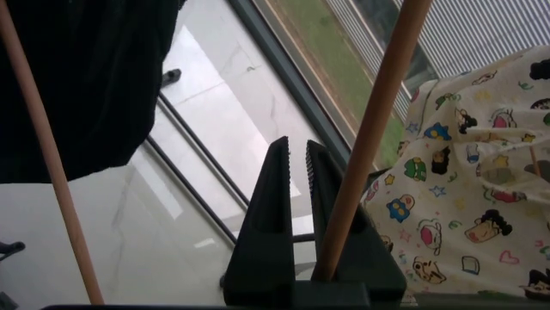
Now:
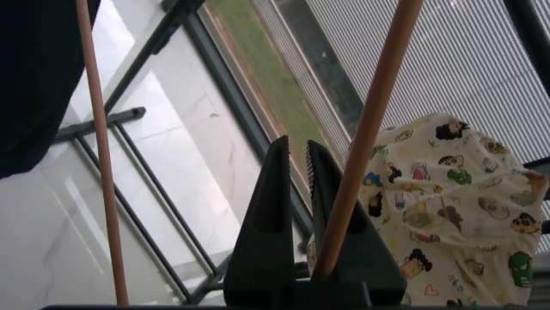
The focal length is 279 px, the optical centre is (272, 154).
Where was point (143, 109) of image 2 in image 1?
[178, 71]
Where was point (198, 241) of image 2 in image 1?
[247, 198]
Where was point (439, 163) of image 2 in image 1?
[532, 107]
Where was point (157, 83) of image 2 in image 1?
[192, 40]
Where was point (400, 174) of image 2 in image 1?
[474, 123]
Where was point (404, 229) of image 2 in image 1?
[476, 186]
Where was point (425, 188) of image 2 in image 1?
[510, 137]
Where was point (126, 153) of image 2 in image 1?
[169, 119]
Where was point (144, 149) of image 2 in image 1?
[185, 112]
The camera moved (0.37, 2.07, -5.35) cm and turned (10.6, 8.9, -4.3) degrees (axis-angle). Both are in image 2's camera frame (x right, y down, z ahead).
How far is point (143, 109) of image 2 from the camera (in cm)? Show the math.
Match in image 1: (178, 71)
Lens distortion: small
Corrected for the turn = (178, 71) rotated by (-10.6, -8.9, 4.3) degrees = (137, 113)
Parallax in x = 137 − 143 = -6 px, too small to triangulate
Depth by eye ≈ 106.2 cm
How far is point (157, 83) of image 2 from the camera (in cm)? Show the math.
Match in image 1: (192, 40)
Lens distortion: small
Corrected for the turn = (192, 40) rotated by (-10.6, -8.9, 4.3) degrees = (156, 85)
Parallax in y = 85 − 83 = 2 px, too small to triangulate
Depth by eye ≈ 118.7 cm
